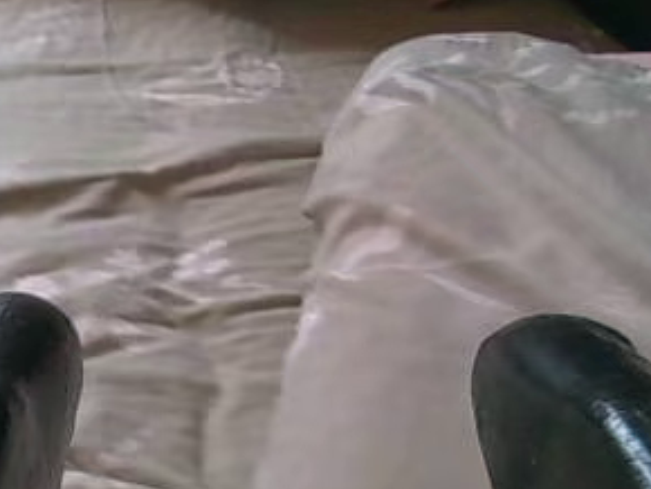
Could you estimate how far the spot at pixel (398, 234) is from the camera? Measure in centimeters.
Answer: 49.5
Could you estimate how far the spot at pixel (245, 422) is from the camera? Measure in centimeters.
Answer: 52.0
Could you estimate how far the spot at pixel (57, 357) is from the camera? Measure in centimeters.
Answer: 9.4
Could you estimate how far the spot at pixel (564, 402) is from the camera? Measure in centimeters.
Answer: 8.4
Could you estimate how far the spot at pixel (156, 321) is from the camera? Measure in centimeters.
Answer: 57.6
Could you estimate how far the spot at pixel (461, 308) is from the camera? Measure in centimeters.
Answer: 44.6
